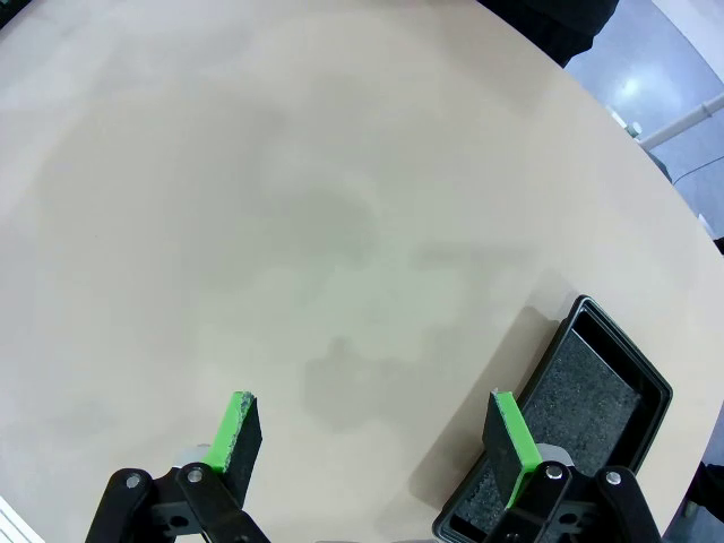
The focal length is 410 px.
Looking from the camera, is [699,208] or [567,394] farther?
[699,208]

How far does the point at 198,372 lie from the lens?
23.2 centimetres

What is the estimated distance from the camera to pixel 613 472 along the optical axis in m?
0.086

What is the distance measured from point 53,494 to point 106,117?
27.7cm

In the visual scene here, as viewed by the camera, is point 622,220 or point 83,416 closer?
point 83,416

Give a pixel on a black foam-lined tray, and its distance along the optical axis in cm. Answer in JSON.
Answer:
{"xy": [593, 397], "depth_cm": 26.9}

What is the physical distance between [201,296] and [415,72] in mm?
228

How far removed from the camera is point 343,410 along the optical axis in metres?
0.244

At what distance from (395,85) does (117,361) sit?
0.276 m

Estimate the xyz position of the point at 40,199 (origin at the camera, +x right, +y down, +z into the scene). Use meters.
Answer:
(-0.234, -0.058, 0.225)

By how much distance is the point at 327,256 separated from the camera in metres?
0.256

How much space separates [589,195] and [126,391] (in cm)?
37.8

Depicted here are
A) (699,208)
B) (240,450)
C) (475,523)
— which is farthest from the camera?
(699,208)

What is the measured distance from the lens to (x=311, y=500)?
0.232 meters

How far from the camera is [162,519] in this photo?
0.084 meters

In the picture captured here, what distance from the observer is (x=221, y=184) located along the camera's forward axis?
0.251 m

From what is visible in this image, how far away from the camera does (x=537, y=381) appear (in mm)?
244

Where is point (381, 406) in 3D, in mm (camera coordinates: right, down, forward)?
(12, 80, 248)
